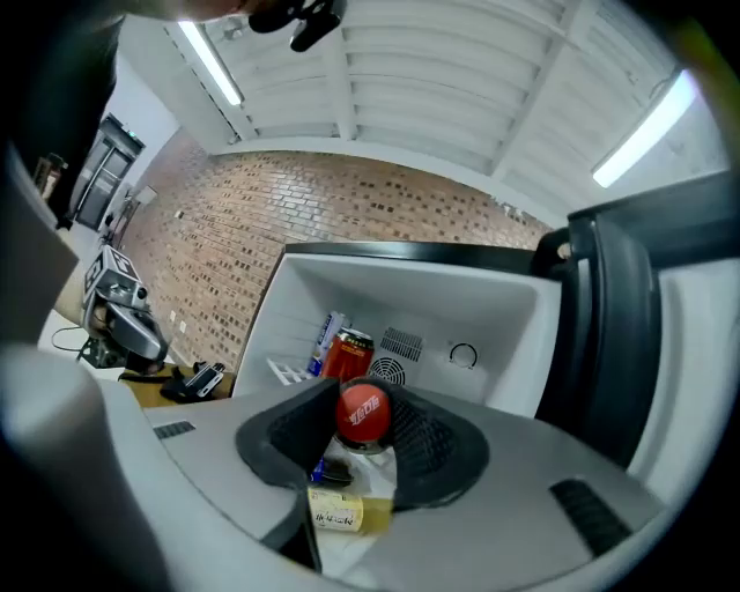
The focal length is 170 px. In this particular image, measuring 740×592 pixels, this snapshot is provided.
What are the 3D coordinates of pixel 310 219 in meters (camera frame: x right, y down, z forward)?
(-0.459, -0.577, 1.269)

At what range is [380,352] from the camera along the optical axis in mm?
362

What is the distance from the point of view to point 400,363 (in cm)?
32.9

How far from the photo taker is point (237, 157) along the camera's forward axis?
1.57m

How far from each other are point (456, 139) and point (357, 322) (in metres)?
1.87

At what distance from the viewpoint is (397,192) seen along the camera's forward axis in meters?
1.25

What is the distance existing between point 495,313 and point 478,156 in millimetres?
1978

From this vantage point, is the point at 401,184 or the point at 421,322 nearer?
the point at 421,322

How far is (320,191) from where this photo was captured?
1.31 metres

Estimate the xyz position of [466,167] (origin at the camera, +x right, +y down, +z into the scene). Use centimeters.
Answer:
(89.5, -115.9, 128.1)

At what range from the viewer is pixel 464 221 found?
1167 millimetres

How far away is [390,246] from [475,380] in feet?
0.86

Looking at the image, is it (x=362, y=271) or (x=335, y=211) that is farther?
(x=335, y=211)

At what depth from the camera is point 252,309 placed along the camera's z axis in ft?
3.89

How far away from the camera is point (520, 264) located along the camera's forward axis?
9.8cm

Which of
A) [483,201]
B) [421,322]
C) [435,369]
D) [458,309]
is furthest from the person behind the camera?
[483,201]

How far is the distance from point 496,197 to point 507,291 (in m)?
1.70

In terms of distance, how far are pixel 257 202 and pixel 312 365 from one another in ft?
5.64

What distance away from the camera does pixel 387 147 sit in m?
1.38

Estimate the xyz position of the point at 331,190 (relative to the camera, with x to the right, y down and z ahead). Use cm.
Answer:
(-31.3, -84.8, 130.5)

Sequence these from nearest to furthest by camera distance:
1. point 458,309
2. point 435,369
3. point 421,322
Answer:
point 458,309
point 435,369
point 421,322

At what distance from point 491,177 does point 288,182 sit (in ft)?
6.21

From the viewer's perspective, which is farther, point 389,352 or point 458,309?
point 389,352
